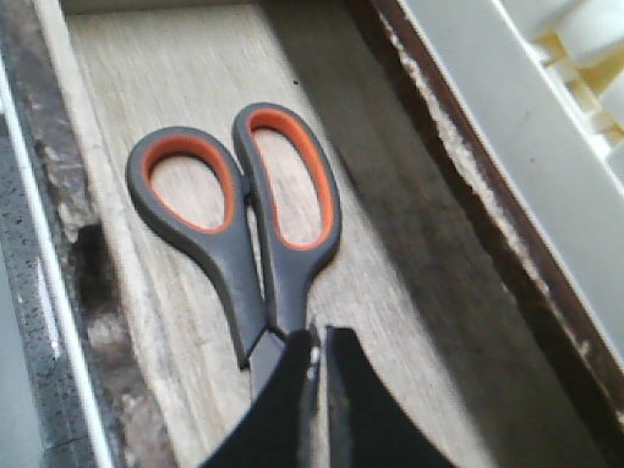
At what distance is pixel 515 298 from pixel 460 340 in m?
0.077

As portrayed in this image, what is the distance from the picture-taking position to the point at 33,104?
0.149m

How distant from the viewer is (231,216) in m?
0.217

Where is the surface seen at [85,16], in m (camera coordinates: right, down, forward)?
(-0.093, -0.089, 0.246)

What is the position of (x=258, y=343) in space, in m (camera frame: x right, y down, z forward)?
(-0.018, 0.037, 0.203)

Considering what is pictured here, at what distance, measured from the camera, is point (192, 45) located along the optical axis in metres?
0.258

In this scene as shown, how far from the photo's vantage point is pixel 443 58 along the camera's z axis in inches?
6.51

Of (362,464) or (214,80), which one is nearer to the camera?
(362,464)

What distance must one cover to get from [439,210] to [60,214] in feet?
0.529

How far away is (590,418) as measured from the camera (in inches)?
5.75

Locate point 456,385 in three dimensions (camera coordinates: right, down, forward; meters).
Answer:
(0.053, 0.055, 0.221)

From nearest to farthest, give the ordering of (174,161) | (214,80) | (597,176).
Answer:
(597,176)
(174,161)
(214,80)

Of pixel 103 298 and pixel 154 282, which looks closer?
pixel 103 298

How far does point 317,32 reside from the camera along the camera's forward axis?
0.284 meters

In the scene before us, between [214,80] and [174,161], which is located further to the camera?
[214,80]

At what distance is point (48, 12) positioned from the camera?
18.9 cm

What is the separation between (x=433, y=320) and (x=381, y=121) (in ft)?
0.310

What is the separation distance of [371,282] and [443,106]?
8.7 cm

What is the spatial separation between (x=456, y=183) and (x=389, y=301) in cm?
7.8

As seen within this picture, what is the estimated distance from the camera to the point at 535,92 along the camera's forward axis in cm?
14.1

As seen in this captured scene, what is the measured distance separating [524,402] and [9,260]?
26.3 centimetres

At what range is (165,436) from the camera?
0.408 ft

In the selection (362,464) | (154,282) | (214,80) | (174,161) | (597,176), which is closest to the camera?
(362,464)
